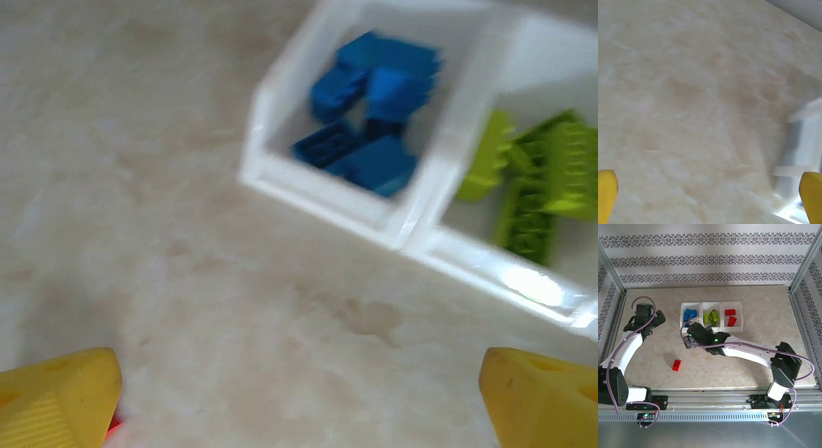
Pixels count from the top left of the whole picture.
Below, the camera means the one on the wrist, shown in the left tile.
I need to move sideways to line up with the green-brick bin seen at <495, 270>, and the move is 12 cm to the right.
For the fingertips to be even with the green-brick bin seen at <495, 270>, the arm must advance 12 cm.
